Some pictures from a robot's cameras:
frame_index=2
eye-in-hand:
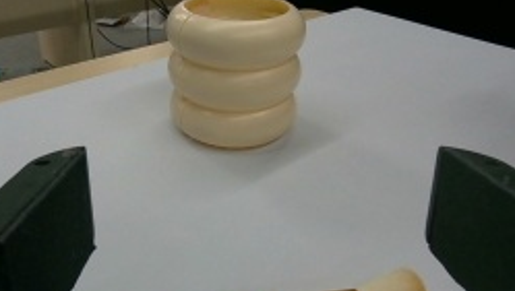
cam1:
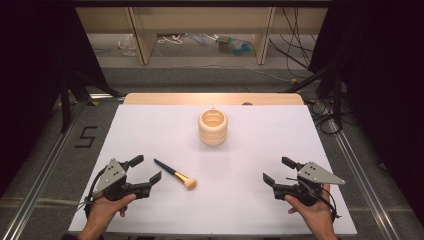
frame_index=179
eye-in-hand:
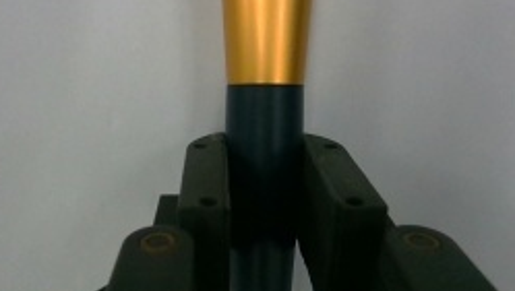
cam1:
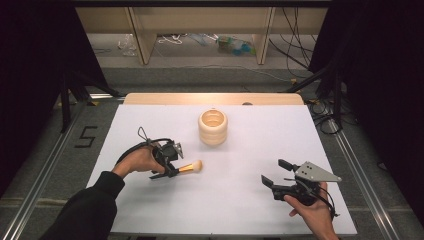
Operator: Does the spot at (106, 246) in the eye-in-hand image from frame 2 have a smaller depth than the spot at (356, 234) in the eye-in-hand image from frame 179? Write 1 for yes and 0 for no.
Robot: 0
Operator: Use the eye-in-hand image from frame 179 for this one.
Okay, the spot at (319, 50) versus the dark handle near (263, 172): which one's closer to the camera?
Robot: dark handle near (263, 172)
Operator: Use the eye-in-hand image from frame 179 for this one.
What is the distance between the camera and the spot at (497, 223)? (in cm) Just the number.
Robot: 12.2
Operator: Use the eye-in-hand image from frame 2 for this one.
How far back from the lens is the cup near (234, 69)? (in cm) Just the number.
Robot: 30.2
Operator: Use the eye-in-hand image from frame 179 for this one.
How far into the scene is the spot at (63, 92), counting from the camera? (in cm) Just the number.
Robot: 10.9
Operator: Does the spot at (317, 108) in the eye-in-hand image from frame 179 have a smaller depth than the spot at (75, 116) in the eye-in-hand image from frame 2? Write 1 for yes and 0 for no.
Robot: 1
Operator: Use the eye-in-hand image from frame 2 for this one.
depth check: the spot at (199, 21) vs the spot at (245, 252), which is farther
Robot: spot at (199, 21)
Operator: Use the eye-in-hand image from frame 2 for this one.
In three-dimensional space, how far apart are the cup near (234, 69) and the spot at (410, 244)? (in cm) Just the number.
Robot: 15.5
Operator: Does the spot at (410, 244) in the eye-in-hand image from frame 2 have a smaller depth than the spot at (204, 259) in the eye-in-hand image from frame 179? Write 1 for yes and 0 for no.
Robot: 0
